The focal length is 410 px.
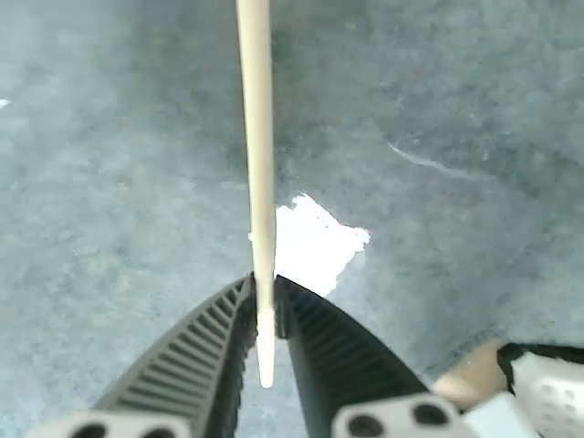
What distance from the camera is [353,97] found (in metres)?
0.149

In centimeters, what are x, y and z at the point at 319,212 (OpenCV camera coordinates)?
(1.2, -0.3, 16.6)

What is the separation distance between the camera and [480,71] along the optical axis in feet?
0.479

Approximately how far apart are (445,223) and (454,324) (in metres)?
0.051

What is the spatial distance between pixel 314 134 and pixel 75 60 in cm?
8.7

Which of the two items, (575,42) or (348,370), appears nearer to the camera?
(348,370)

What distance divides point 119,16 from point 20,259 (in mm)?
108

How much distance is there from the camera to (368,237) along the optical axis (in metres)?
0.171

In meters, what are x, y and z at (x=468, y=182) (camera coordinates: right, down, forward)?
(0.070, -0.015, 0.162)

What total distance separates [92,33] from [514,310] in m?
0.201

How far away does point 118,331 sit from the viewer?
189 millimetres

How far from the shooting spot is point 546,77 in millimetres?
147

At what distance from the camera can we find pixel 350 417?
7.1cm

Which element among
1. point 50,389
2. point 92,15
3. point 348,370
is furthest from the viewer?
point 50,389

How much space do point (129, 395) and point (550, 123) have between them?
0.534ft

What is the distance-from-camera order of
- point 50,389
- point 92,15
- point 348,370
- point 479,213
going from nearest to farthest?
point 348,370, point 92,15, point 479,213, point 50,389

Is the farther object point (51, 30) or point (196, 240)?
point (196, 240)

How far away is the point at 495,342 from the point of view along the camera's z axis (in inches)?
7.52

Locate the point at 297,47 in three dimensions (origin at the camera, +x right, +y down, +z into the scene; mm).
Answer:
(2, -59, 142)

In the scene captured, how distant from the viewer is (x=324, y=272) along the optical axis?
0.581ft

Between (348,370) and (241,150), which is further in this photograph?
(241,150)

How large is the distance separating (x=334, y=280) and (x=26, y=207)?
129 mm

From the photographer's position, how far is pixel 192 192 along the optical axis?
163mm
